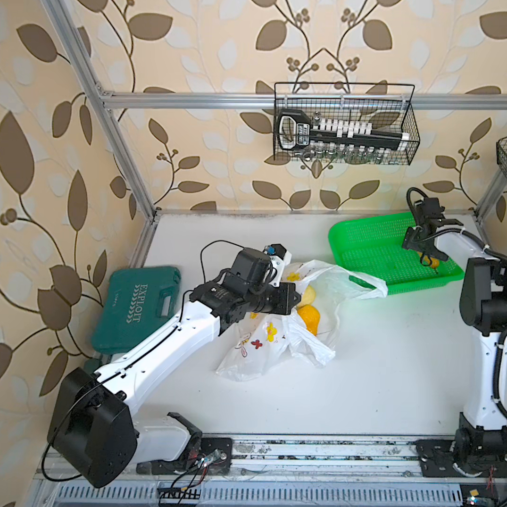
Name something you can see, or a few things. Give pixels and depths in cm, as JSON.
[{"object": "black white tool set", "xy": [297, 129], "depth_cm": 85.6}]
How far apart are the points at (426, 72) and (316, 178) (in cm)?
44.0
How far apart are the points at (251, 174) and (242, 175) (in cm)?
3.1
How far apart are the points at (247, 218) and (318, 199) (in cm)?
25.9
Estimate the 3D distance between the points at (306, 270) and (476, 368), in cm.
41.4
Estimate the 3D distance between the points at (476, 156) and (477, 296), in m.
0.659
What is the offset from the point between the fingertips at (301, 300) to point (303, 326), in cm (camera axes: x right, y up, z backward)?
0.5, -4.6, 6.0
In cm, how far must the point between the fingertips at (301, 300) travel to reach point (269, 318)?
8.3
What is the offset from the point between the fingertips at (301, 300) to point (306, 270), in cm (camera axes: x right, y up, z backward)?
1.5, 6.6, -6.4
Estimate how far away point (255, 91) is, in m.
0.939
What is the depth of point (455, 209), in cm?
126.5
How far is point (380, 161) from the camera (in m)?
0.910
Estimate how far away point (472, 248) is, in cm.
68.9
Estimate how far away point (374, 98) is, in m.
0.919
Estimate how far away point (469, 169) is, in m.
1.124
